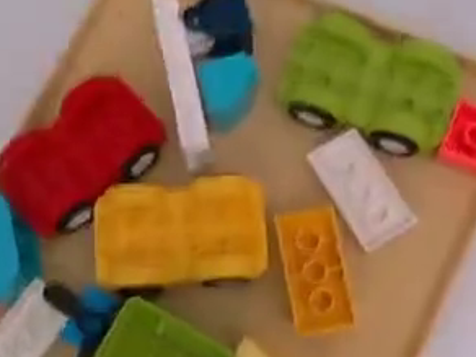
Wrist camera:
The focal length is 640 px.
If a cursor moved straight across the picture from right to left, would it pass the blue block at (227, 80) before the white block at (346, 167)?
No

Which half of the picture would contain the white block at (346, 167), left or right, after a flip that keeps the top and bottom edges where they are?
Left

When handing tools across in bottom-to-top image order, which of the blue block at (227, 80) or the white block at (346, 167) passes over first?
The white block

